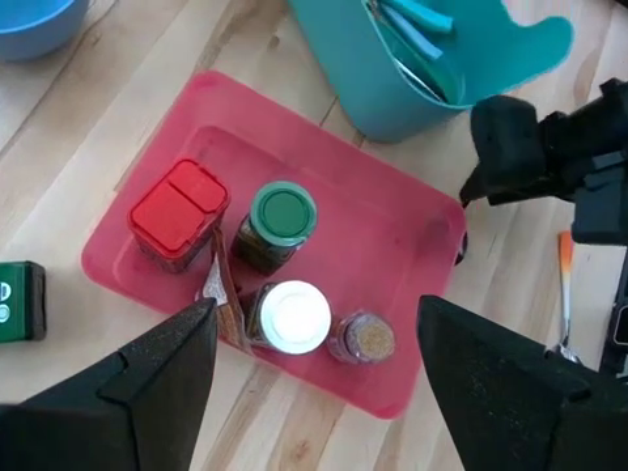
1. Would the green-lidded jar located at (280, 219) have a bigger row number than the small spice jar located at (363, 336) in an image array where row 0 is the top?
No
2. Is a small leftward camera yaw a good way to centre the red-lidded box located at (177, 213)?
Yes
